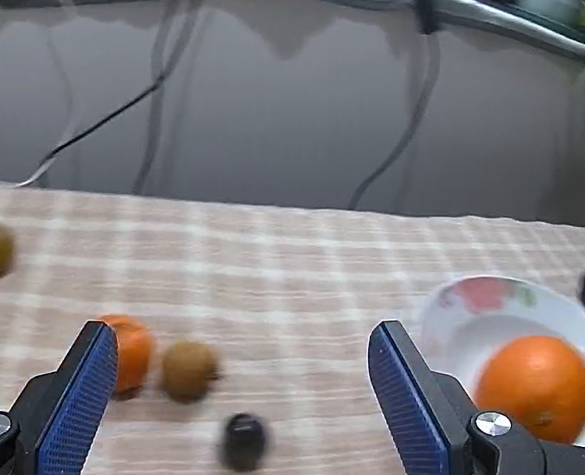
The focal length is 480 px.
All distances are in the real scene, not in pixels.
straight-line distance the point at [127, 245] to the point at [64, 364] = 21.3 cm
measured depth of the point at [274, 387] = 23.7 cm
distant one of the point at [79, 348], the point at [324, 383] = the point at [324, 383]
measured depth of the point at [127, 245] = 29.7 cm
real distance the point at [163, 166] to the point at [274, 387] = 33.0 cm
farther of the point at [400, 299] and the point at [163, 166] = the point at [163, 166]
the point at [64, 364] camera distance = 9.3 cm
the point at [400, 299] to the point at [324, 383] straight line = 9.8 cm
